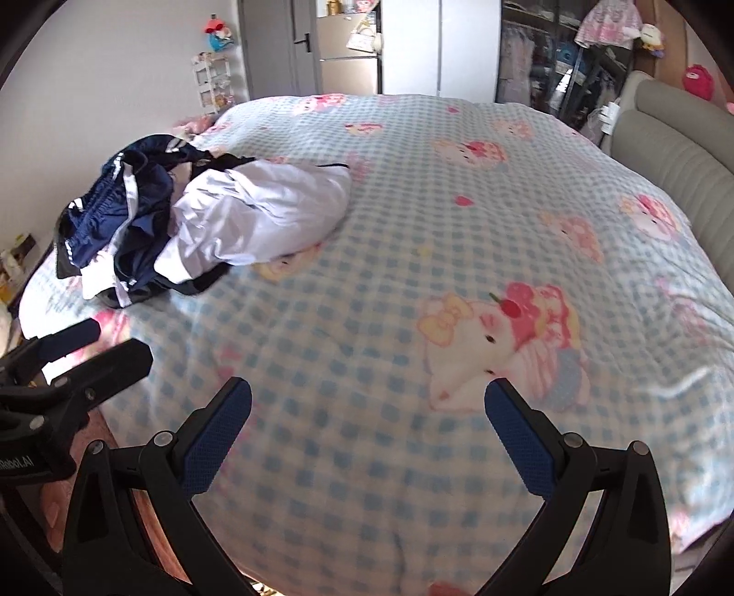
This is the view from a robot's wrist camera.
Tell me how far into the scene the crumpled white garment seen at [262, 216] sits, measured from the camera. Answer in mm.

408mm

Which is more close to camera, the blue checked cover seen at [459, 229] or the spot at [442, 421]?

the spot at [442, 421]

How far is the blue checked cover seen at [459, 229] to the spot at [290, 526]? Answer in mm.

435mm

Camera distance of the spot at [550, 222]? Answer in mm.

432mm

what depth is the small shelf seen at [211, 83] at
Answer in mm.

1712mm

